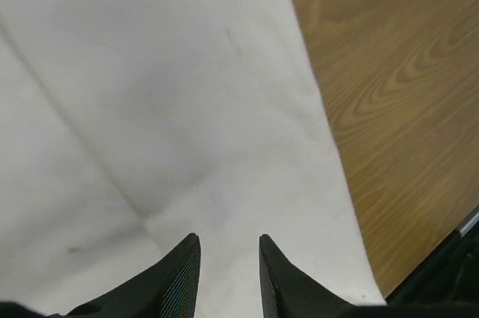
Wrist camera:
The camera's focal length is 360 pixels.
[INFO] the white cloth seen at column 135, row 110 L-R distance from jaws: 45 millimetres left
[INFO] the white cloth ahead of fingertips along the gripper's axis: 60 millimetres
